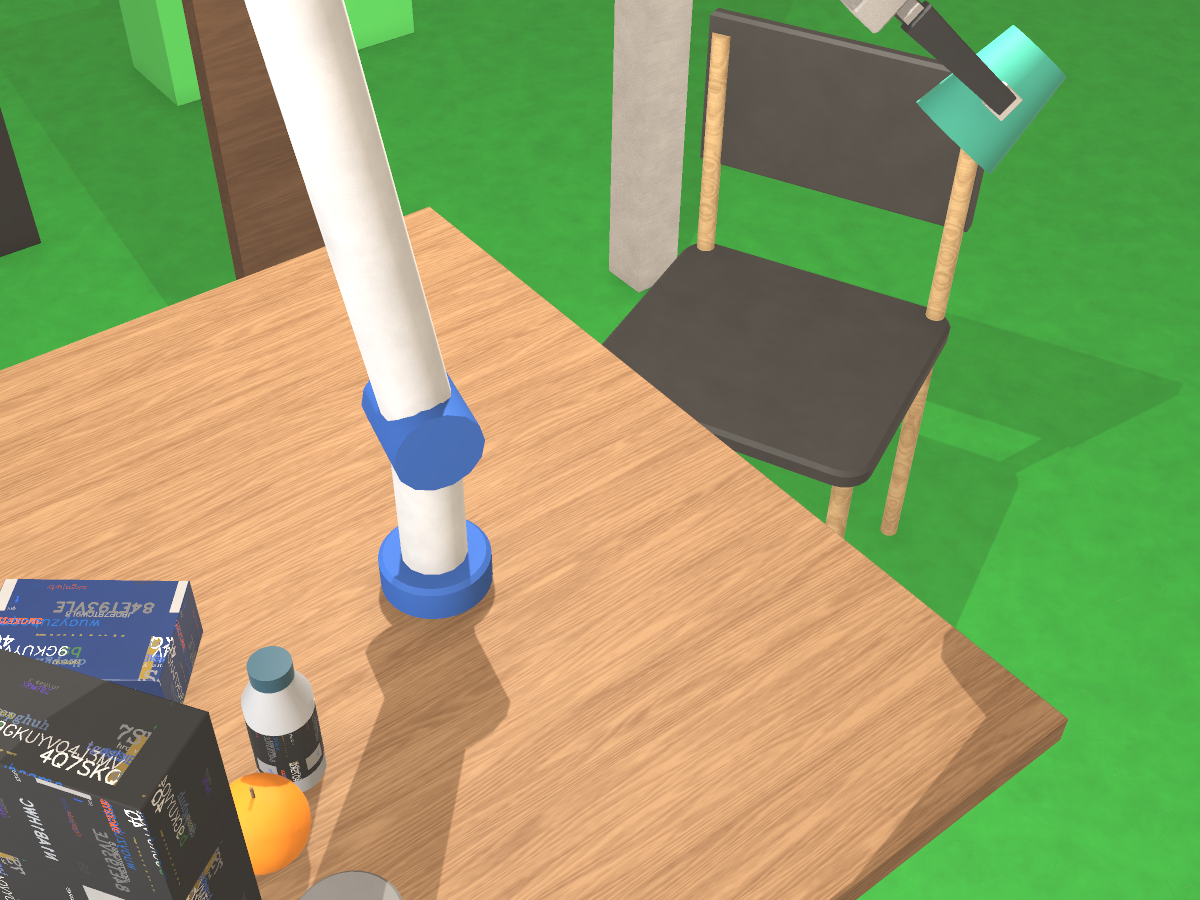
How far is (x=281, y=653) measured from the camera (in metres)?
0.939

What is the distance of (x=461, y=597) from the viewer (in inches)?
43.50

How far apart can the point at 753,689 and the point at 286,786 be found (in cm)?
35.6

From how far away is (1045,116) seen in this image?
11.488 feet

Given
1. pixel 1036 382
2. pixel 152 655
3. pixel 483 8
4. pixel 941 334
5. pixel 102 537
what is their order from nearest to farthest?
pixel 152 655 → pixel 102 537 → pixel 941 334 → pixel 1036 382 → pixel 483 8

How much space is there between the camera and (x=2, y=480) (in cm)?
122.9

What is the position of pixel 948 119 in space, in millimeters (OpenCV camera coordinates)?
(262, -249, 1052)

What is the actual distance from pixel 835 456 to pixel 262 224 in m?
0.986

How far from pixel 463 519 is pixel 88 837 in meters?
0.457

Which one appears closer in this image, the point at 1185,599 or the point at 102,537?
the point at 102,537

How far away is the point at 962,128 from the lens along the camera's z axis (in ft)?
3.444

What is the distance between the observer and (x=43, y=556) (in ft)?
3.812

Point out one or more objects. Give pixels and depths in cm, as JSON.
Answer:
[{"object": "box", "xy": [106, 629], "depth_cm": 102.7}]

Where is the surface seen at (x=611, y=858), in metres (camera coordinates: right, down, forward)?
(0.008, 0.280, 0.960)

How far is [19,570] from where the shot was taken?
1.150m

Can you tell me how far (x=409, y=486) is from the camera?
1015 mm

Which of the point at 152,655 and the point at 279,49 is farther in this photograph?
the point at 152,655

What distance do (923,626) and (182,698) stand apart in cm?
57.8
